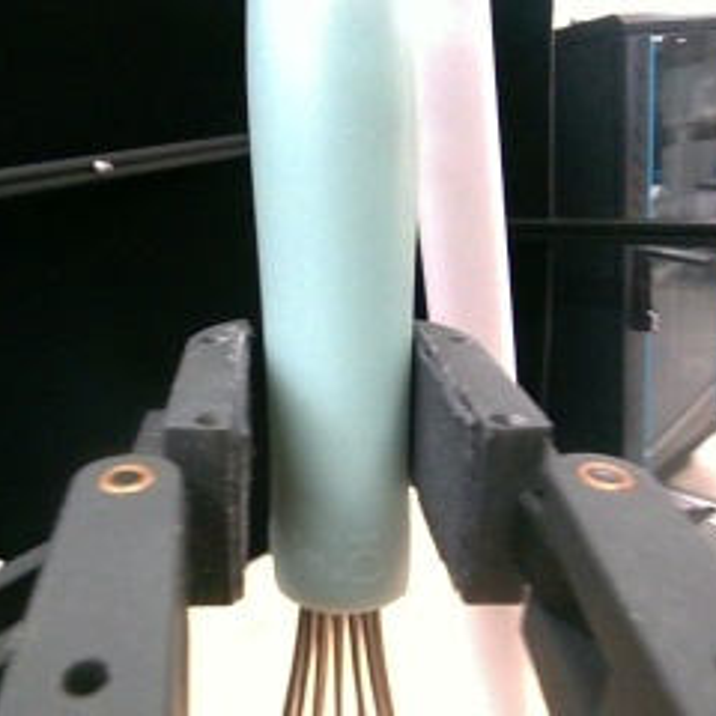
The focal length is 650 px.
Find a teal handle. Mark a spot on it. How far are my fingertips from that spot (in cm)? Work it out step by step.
Where the fingertips would meet: pixel (341, 395), depth ~ 11.2 cm
Teal handle: pixel (329, 55), depth ~ 8.3 cm
Forward = object depth - fingertip depth = 8.3 - 11.2 = -2.9 cm
Right of the fingertips ~ -0.4 cm
Down from the fingertips ~ -4.6 cm
Distance = sqrt(forward**2 + right**2 + down**2) = sqrt((-2.9)**2 + (-0.4)**2 + (-4.6)**2) = 5.5 cm
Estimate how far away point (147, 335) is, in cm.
121.9
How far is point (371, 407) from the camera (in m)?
0.094
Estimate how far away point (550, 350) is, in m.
1.444
